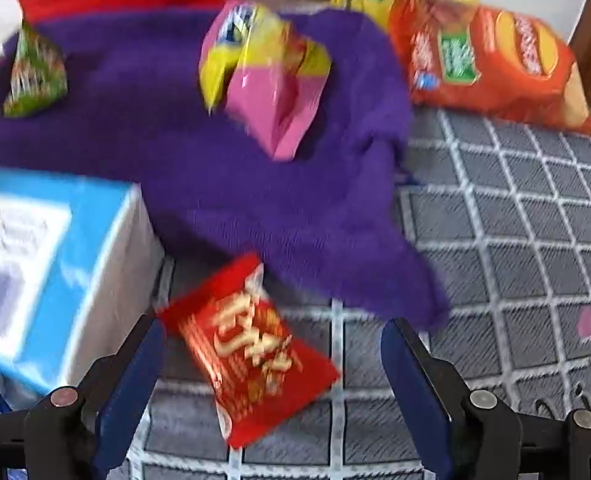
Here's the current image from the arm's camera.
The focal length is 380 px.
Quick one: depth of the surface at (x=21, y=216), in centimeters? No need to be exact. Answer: about 13 centimeters
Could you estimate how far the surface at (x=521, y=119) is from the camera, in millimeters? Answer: about 259 millimeters
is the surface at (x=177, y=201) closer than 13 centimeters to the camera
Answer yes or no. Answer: no
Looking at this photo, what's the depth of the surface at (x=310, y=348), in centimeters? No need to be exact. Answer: about 16 centimeters
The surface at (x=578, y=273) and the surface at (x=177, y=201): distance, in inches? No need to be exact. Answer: about 10 inches
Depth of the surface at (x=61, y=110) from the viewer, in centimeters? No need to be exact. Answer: about 24 centimeters
